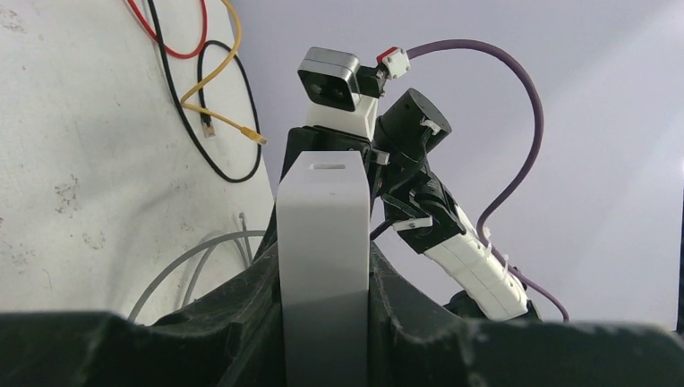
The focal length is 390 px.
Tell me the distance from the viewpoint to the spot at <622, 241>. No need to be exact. 91 centimetres.
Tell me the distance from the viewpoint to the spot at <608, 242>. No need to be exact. 91 centimetres.
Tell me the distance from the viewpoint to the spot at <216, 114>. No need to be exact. 59 centimetres.
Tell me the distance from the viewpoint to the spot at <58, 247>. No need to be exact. 31 centimetres.
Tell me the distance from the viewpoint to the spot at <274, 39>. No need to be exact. 82 centimetres.
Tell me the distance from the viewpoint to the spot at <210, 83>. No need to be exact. 64 centimetres.
